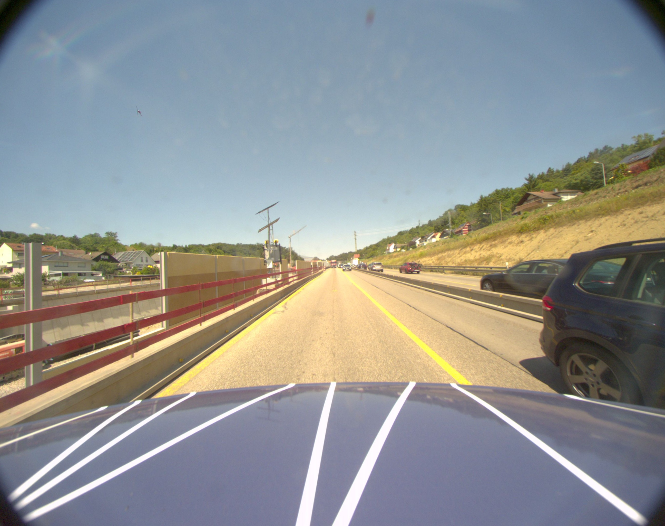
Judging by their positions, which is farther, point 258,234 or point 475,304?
point 258,234

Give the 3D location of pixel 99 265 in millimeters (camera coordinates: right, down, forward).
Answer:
(-73673, 127, 73334)

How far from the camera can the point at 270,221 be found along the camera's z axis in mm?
17873

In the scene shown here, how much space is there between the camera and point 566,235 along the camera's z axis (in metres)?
21.0

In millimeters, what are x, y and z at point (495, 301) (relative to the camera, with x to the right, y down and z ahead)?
(2442, 549, 3531)

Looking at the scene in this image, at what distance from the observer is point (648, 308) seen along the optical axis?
2844 mm

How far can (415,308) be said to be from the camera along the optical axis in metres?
8.25

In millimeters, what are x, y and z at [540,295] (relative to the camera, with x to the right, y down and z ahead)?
(2498, 356, 2814)

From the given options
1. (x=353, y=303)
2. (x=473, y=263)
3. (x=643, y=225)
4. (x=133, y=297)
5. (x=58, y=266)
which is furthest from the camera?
(x=58, y=266)

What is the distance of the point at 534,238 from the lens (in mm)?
24622

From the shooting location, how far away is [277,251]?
59.9ft

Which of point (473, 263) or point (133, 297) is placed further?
point (133, 297)

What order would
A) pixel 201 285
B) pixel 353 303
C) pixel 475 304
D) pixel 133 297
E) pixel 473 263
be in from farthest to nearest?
pixel 133 297
pixel 473 263
pixel 201 285
pixel 353 303
pixel 475 304

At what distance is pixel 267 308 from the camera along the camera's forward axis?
8.14 meters

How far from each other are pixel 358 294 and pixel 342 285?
4903mm

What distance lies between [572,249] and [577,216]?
6365 mm

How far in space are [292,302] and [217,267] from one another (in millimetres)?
9250

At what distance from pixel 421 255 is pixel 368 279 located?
3388 centimetres

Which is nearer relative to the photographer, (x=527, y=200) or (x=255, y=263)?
(x=255, y=263)

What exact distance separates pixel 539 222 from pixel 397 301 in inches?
1064

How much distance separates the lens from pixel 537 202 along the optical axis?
216 feet

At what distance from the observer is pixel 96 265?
74705 millimetres

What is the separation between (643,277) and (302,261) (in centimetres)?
5832
